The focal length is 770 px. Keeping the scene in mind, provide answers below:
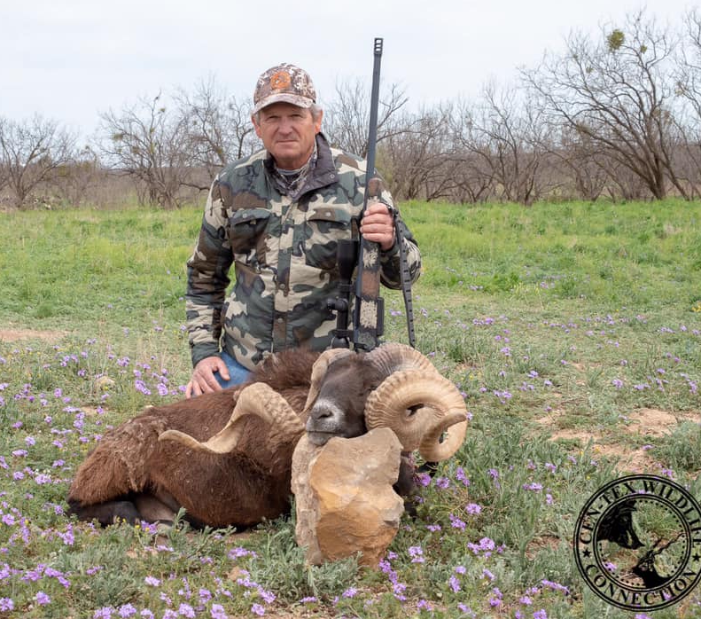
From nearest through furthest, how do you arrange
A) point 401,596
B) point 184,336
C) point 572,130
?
1. point 401,596
2. point 184,336
3. point 572,130

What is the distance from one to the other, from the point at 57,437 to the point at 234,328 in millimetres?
1554

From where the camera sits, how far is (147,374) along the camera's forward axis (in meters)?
7.13

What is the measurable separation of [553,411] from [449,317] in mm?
3855

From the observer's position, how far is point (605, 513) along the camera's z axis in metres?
4.11

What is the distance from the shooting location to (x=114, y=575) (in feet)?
11.0

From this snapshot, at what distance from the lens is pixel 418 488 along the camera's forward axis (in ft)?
14.4

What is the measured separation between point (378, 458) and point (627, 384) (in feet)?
14.1

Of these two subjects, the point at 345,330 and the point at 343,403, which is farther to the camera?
the point at 345,330

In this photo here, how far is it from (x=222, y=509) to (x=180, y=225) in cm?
1521

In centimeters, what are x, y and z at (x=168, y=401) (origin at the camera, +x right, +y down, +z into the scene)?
(-157, 79, 657)

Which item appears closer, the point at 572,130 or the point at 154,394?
the point at 154,394

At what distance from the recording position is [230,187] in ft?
16.8

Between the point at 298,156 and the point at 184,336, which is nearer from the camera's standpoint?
the point at 298,156

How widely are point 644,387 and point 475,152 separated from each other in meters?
29.6

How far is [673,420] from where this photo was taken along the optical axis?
20.7ft

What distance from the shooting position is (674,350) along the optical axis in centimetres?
852

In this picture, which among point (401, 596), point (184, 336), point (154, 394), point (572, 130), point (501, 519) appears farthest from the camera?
point (572, 130)

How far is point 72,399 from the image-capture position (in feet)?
20.9

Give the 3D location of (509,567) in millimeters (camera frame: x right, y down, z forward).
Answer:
(758, 1232, 3738)

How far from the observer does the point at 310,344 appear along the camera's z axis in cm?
503

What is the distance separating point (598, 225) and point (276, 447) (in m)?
16.7

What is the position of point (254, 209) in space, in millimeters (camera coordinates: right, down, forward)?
(-629, -655, 4990)
